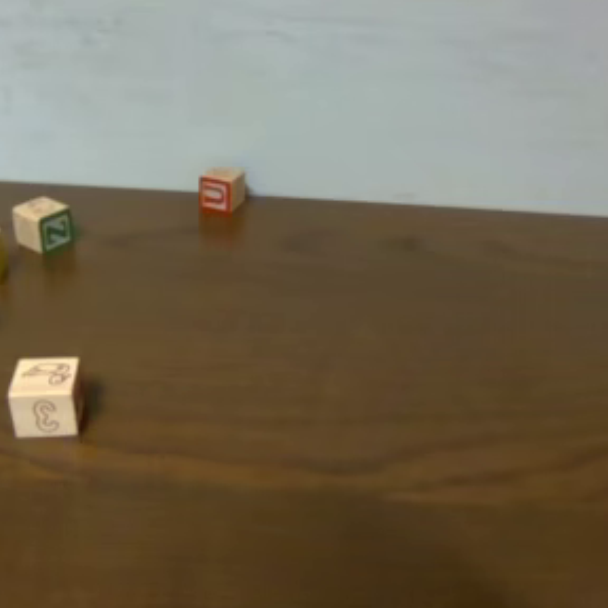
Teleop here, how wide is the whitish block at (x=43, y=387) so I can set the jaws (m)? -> 0.034 m.
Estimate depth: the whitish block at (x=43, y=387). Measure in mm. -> 331 mm.
